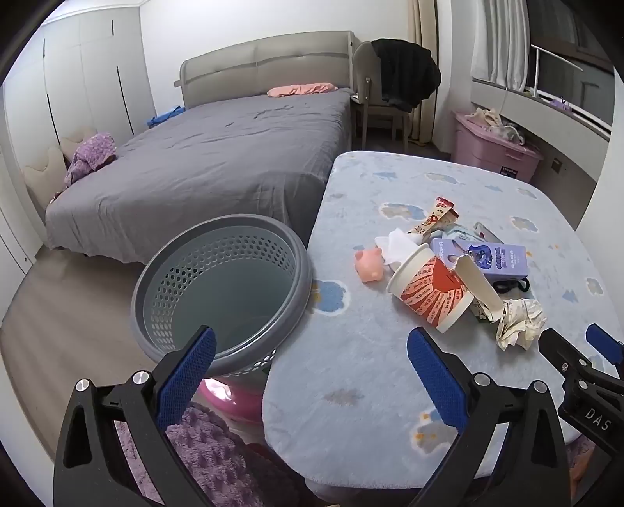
[request] How far does the snack wrapper at x=437, y=217 lie from the point of view of this shot?
[reply] 12.1 in
[request] From this vantage point, how far off is the tipped red-and-white paper cup at x=429, y=293?
[reply] 8.5 in
[request] Tell me how far into the scene the grey sheet at x=218, y=164 sits, measured from the camera.
[reply] 20.6 in
